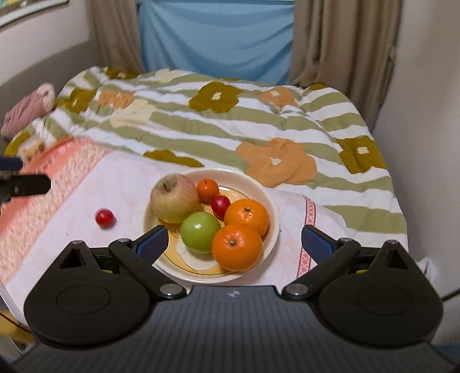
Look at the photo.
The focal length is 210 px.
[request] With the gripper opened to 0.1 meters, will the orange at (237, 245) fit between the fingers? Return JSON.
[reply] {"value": true}
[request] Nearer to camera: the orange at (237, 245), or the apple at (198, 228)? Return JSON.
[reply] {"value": "orange"}
